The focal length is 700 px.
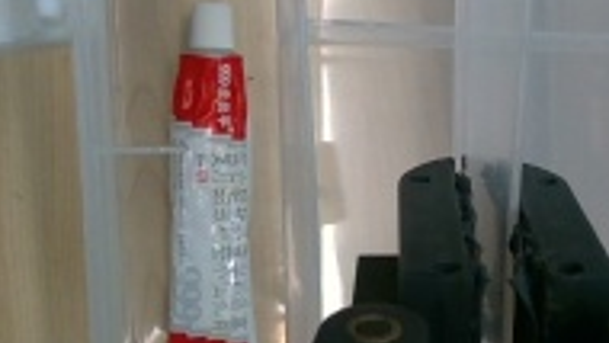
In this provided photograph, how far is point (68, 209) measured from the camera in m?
0.256

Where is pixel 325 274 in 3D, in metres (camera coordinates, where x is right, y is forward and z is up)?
(0.009, 0.272, -0.040)

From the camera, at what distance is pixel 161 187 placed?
259mm

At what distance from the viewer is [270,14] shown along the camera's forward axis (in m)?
0.268

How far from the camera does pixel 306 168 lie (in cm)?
26.8

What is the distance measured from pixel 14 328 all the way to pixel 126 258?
0.042 meters

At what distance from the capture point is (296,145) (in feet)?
0.879

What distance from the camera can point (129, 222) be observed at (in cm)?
25.8

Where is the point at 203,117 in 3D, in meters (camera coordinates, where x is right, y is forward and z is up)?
(-0.033, 0.246, 0.019)

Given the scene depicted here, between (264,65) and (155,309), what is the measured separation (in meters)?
0.097

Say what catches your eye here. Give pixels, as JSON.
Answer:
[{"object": "box", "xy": [495, 222]}]

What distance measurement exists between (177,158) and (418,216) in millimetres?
168

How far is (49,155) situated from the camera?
25.4 centimetres

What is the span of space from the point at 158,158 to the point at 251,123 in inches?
1.40

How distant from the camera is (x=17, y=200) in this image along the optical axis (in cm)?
25.2
